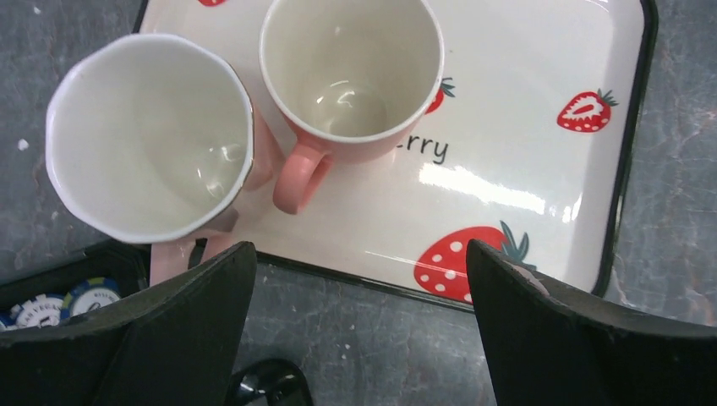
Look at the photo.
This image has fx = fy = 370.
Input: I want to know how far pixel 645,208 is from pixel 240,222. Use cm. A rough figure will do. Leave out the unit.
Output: 29
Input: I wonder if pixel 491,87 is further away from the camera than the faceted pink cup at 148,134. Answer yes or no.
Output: yes
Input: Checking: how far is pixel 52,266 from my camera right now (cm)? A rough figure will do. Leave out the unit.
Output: 20
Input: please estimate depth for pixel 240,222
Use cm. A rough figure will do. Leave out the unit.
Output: 25
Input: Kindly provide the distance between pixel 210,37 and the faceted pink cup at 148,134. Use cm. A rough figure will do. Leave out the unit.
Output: 11
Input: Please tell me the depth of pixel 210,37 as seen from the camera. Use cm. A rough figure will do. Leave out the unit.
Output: 26
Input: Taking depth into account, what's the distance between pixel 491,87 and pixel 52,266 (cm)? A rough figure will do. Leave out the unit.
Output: 30
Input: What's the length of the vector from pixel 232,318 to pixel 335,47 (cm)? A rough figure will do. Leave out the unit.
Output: 17
